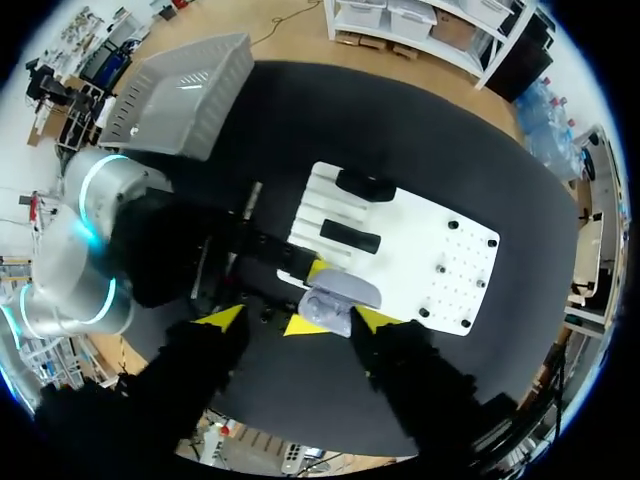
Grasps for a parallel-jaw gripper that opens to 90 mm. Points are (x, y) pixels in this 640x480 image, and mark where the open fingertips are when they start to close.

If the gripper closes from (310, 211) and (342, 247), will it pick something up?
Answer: No

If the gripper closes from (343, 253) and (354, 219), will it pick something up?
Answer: Yes

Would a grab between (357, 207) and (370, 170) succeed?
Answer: Yes

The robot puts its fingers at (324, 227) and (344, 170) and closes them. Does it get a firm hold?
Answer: No

